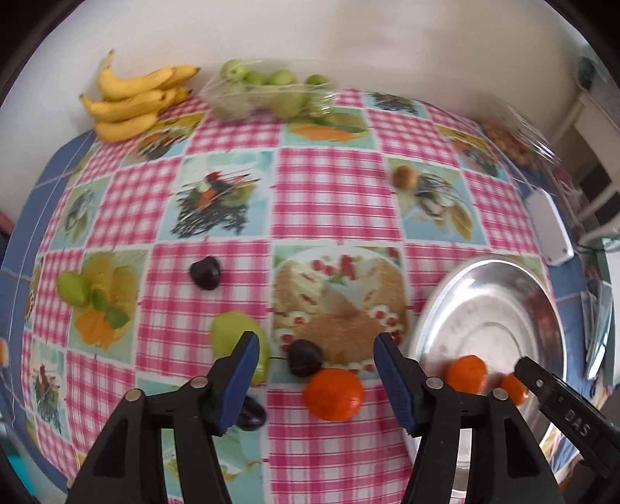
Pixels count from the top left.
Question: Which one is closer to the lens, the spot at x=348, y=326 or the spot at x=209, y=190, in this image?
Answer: the spot at x=348, y=326

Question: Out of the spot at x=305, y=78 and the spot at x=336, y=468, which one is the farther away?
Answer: the spot at x=305, y=78

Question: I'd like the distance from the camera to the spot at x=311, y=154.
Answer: 248 mm

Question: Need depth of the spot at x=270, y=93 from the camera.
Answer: 222 mm

